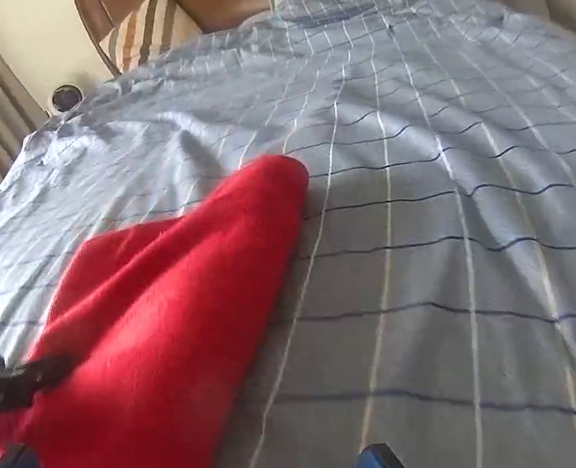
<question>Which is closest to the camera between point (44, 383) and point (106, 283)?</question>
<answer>It's point (44, 383).</answer>
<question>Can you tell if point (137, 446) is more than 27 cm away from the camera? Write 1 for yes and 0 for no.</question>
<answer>0</answer>
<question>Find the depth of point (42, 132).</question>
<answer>It's about 110.2 cm away.</answer>
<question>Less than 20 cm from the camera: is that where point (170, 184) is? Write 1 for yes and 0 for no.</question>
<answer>0</answer>
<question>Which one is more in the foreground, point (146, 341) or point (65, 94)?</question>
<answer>Point (146, 341) sits closer.</answer>
